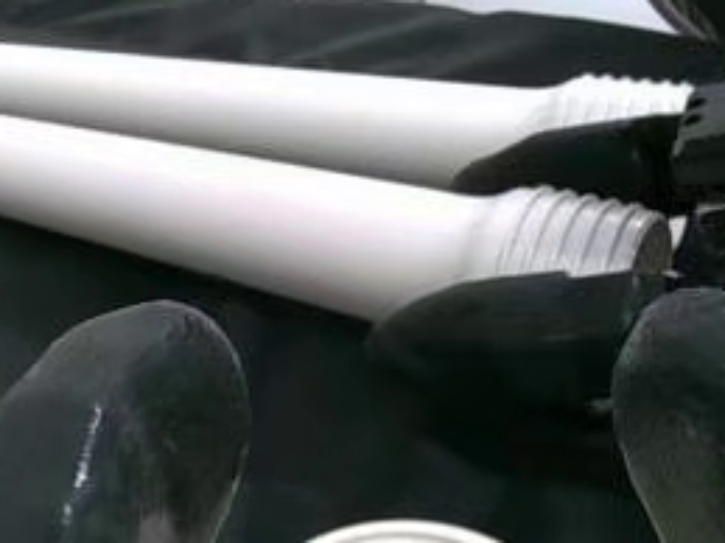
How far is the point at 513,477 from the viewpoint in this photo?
0.248 metres

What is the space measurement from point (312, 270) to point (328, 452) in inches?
2.33

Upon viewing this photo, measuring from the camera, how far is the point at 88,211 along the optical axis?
1.101ft

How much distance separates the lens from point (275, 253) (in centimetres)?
30.9

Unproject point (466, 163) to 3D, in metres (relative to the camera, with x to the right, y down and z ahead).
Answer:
(0.030, -0.032, 0.334)

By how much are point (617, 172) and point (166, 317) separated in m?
0.203

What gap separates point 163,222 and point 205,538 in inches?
9.22

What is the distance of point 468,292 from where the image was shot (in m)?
0.265

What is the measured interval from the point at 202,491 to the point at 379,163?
0.850ft

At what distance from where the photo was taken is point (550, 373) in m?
0.250

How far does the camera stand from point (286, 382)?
286 mm

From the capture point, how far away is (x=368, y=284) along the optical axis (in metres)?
0.294

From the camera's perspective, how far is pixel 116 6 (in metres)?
0.522

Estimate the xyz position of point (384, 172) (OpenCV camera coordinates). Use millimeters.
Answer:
(7, -30, 346)

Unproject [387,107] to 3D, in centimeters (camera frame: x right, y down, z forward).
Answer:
(0.8, -5.1, 34.9)

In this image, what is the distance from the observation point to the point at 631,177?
27.6 centimetres

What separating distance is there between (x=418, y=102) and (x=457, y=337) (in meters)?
0.109
